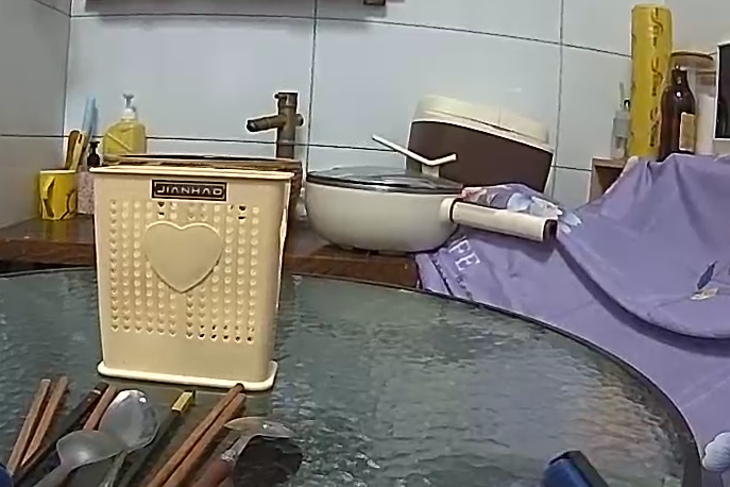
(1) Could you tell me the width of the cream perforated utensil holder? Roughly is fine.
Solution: Approx. 13 centimeters
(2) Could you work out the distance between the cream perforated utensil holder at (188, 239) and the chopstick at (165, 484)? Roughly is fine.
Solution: Approx. 18 centimeters
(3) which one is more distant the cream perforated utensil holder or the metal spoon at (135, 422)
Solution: The cream perforated utensil holder
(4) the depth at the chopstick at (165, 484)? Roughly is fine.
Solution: Approx. 33 centimeters
